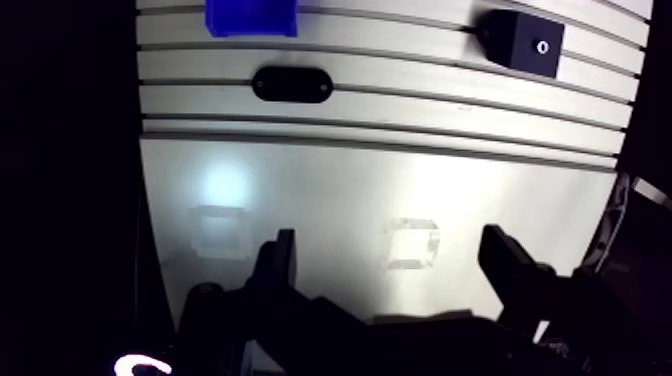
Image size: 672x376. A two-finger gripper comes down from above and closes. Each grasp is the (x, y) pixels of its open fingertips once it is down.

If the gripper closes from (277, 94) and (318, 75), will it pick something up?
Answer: No

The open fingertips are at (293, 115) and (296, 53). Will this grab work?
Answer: Yes

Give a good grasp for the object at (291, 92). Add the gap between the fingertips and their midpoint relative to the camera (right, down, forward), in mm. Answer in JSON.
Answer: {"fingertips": [[291, 60], [293, 108]], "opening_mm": 65, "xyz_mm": [-37, -139, 484]}

